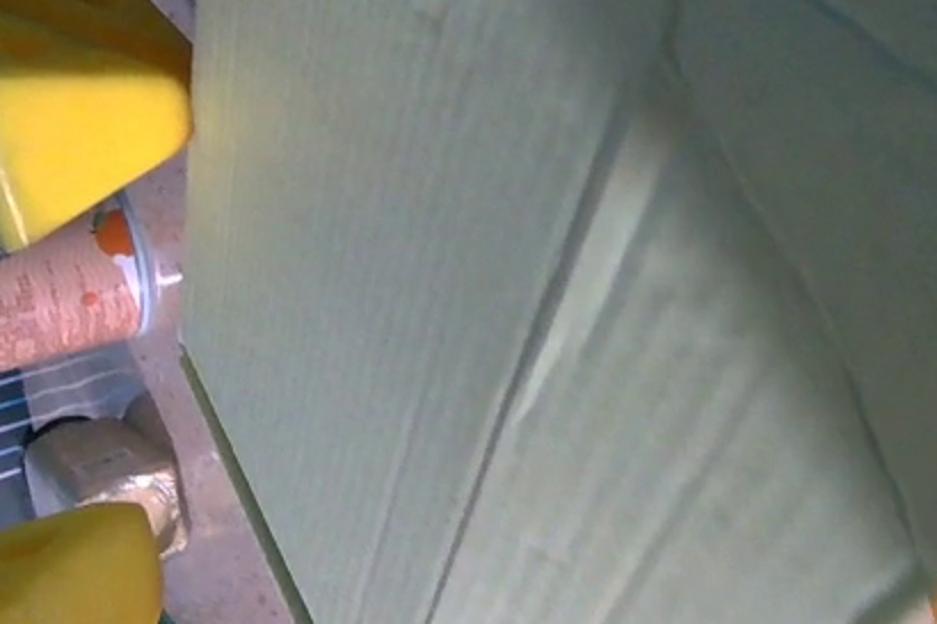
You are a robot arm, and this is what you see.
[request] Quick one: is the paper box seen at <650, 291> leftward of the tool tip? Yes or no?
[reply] no
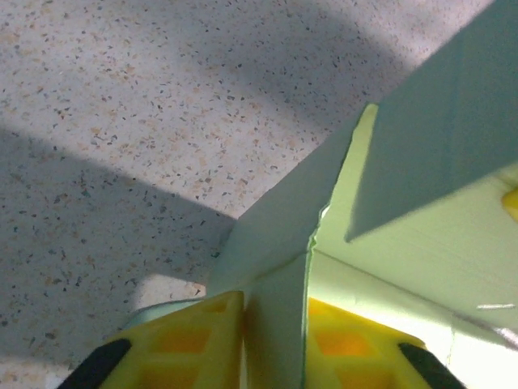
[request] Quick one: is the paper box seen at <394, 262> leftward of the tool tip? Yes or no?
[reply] no
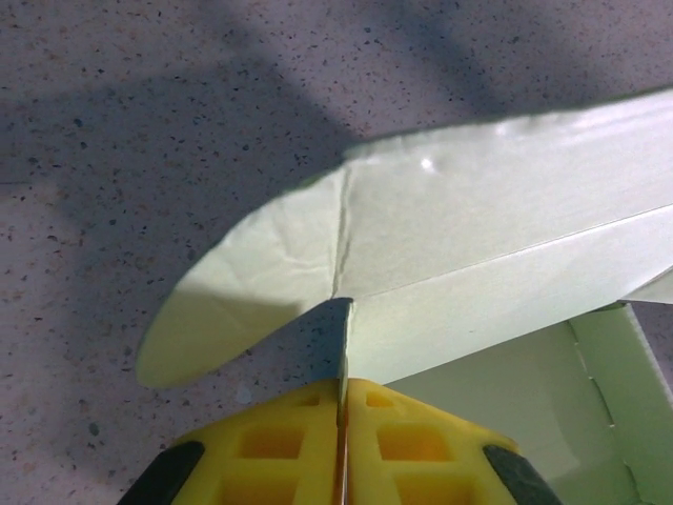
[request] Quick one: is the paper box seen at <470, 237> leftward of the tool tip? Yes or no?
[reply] no
